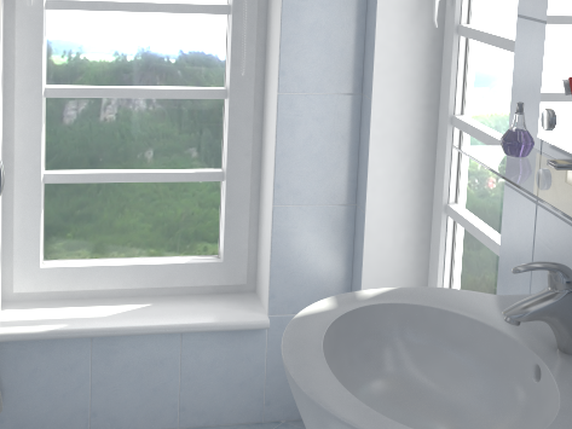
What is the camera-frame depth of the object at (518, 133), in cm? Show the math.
Opposite edges: (523, 103), (503, 150)
Physical size across the line of sight ≈ 8.8 cm
Apparent size = sqrt((523 - 503)^2 + (150 - 103)^2) = 51 px
Focal length ≈ 1070 px
Depth = focal length * physical size / apparent size = 1070 * 8.8 / 51 = 184.6 cm
